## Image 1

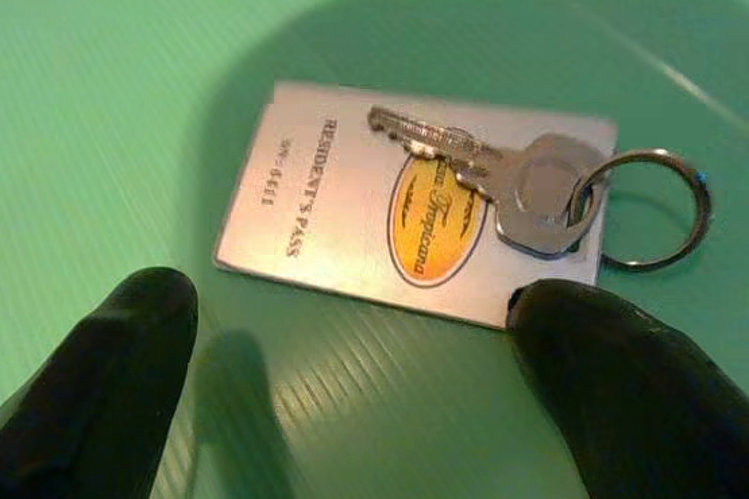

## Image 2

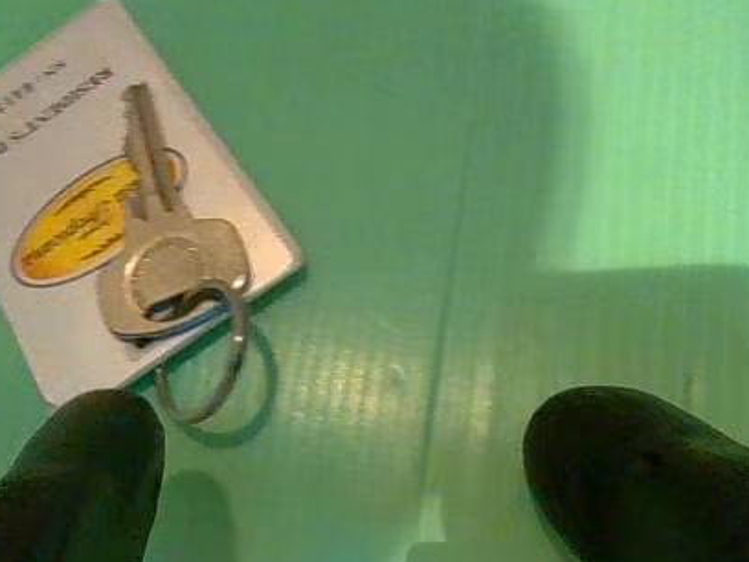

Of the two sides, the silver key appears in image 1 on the right.
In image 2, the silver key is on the left.
